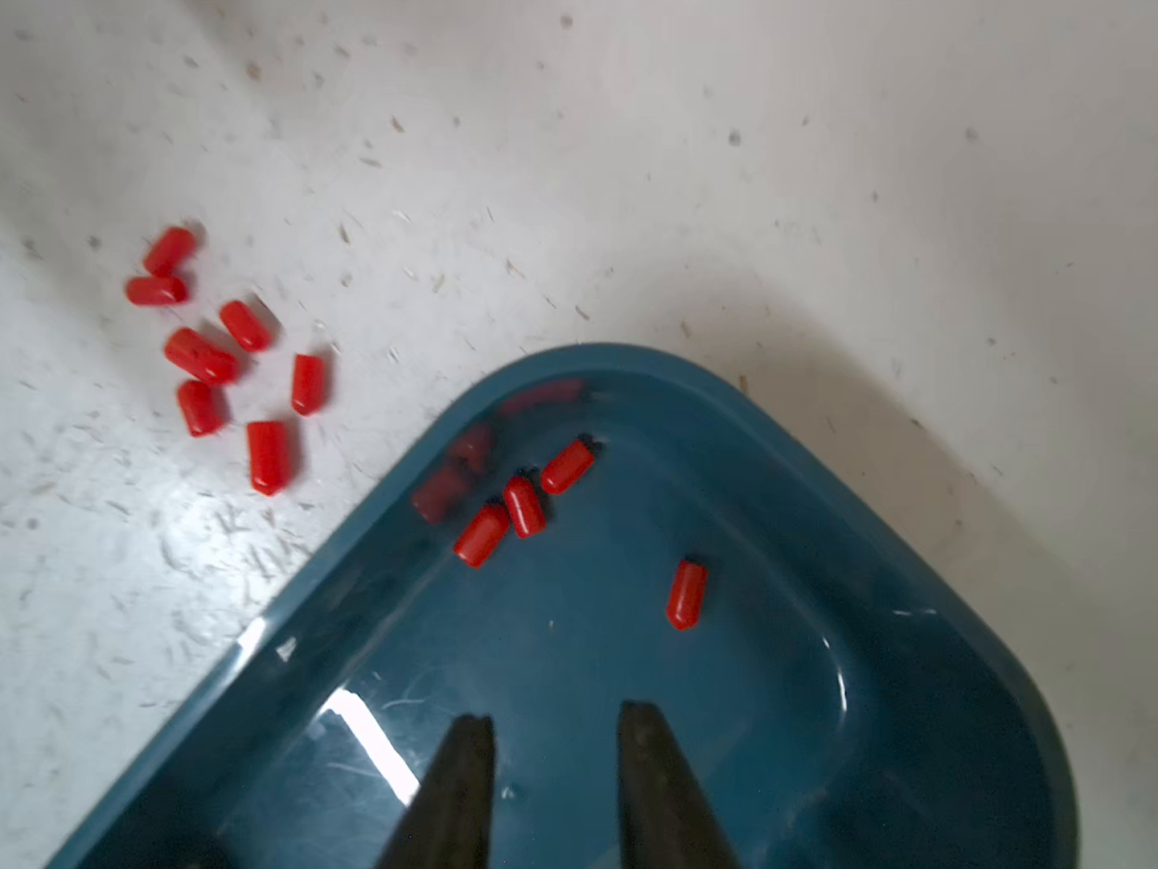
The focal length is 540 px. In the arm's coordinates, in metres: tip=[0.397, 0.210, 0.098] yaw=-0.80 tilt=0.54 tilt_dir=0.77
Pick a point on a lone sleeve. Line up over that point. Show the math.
Lone sleeve: pixel (685, 595)
Where the gripper would land: (542, 624)
Offset right in the picture ≈ 0.047 m
Offset up in the picture ≈ 0.011 m
Picture right, in the arm's axes = (cos(yaw), sin(yaw)) = (cos(-0.80), sin(-0.80)) = (0.697, -0.717)
Picture up, in the arm's axes = (-sin(yaw), cos(yaw)) = (0.717, 0.697)
Move = offset right * picture right + offset up * picture up = 0.047 * (0.697, -0.717) + 0.011 * (0.717, 0.697) = (0.041, -0.026) m
Target = tip + move = (0.397, 0.210) + (0.041, -0.026) = (0.438, 0.184) m
Distance to move = sqrt(0.041^2 + (-0.026)^2) = 0.049 m
Lined up to begin with (within 0.02 m)? 0.049 >= 0.02, so no
